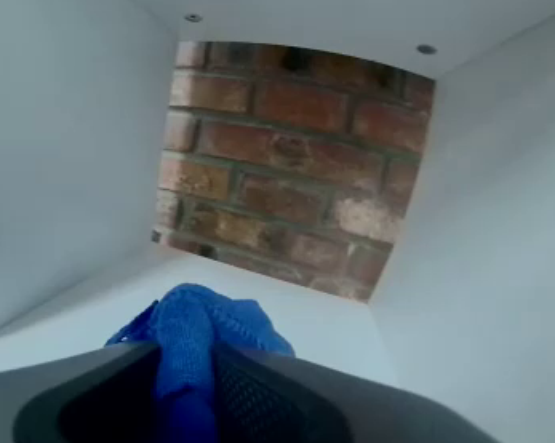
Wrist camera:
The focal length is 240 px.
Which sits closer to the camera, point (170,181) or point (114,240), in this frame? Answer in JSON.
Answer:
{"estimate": "point (114,240)"}
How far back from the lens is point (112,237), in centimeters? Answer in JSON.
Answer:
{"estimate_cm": 17.7}
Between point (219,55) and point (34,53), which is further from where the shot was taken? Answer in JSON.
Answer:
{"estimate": "point (219,55)"}
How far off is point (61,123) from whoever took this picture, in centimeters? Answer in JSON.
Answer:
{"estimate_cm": 9.7}
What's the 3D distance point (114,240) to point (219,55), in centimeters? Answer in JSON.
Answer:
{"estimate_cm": 27.6}
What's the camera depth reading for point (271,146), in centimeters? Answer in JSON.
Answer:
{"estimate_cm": 31.2}
